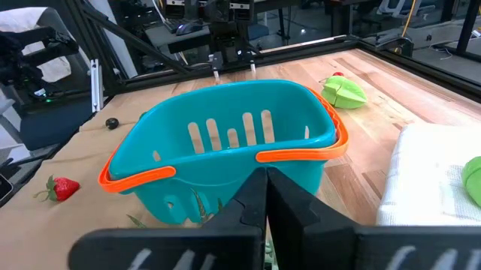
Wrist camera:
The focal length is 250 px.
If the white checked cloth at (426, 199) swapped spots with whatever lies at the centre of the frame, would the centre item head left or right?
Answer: right
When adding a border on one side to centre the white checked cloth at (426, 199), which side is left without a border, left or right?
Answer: left
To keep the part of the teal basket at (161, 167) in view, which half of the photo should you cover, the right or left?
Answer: right
